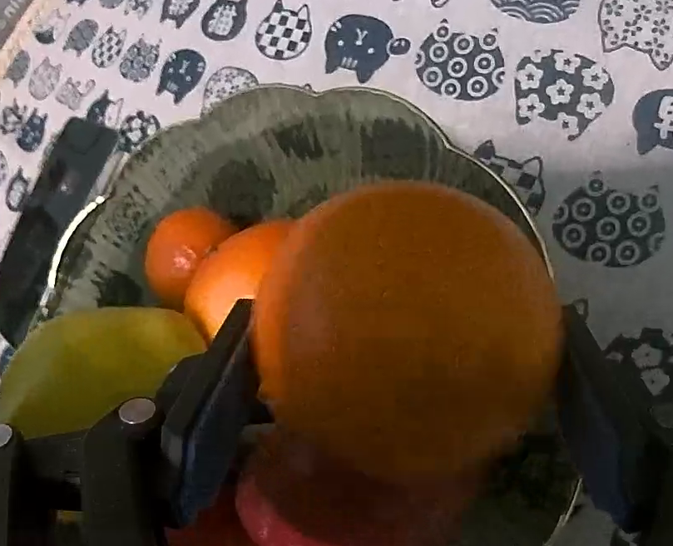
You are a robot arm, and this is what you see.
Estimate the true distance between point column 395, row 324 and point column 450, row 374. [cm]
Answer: About 1.2 centimeters.
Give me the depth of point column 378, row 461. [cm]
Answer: Roughly 8.0 centimeters from the viewpoint.
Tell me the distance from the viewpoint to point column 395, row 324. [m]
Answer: Maybe 0.080 meters.
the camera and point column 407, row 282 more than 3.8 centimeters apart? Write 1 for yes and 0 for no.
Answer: 1
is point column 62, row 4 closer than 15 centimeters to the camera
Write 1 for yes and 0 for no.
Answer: 0
